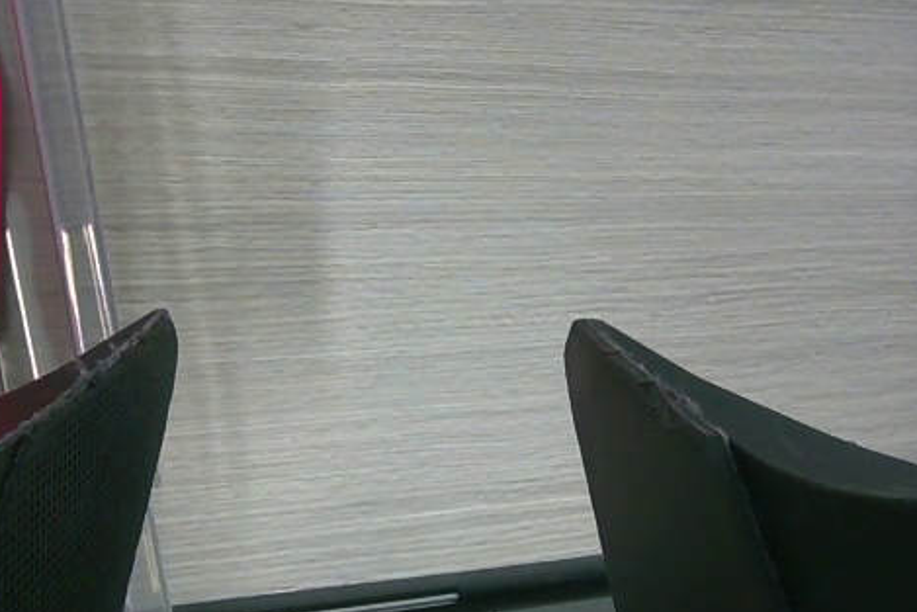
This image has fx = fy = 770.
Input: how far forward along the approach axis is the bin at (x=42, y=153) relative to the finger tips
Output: 5.5 inches
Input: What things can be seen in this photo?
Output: Two dark gripper fingers, a pale streaked surface, the edge of a clear plastic object with something red at the left, and a dark edge at the bottom.
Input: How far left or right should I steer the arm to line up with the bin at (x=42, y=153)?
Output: 5.3 inches to the left
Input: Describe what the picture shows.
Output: A gripper's two dark fingers are held apart over a mostly empty, light grey surface with fine streaks, with a clear plastic edge along the left side and a dark edge along the bottom.
